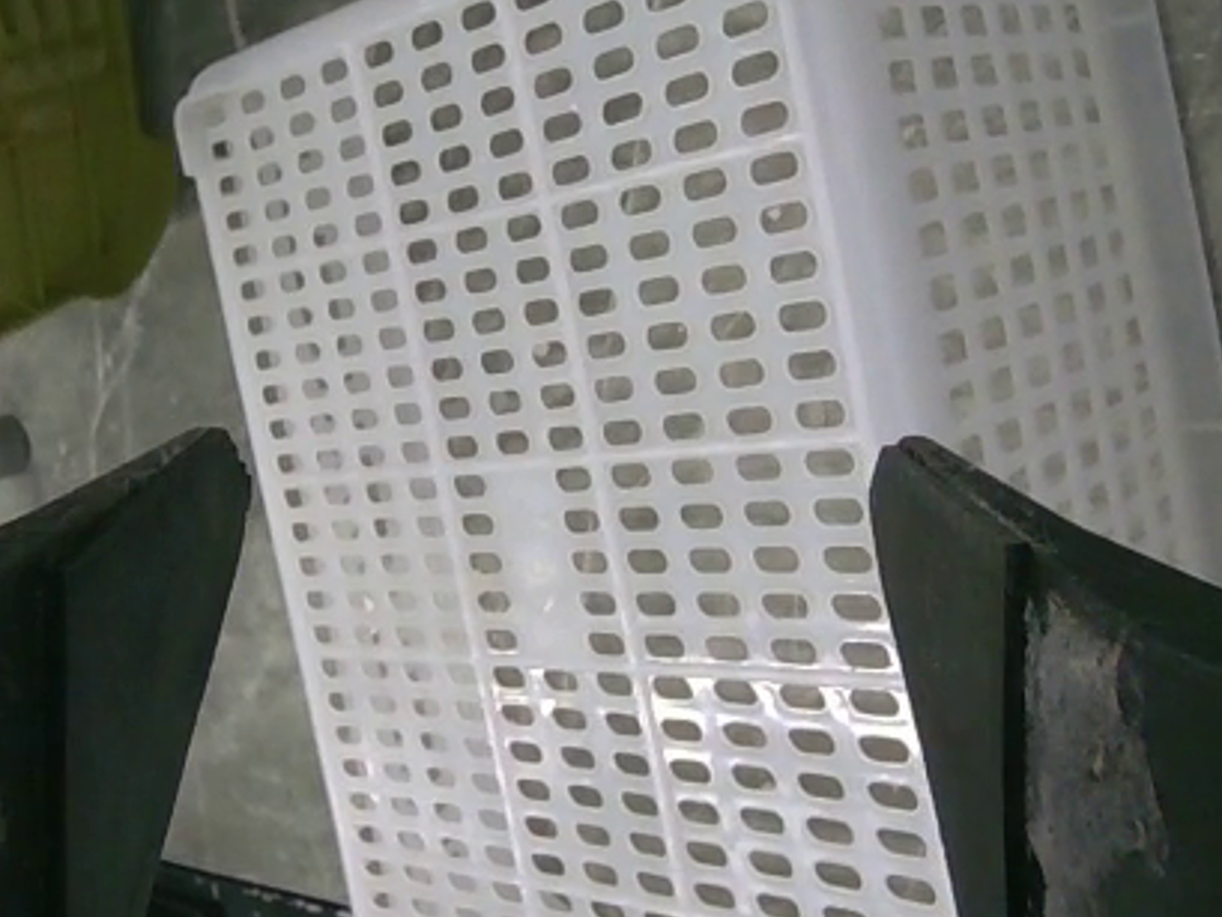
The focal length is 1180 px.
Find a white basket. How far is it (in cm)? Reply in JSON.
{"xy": [763, 168], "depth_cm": 22.3}
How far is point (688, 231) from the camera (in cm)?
23.2
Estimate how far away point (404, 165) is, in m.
0.275
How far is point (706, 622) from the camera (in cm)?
24.5
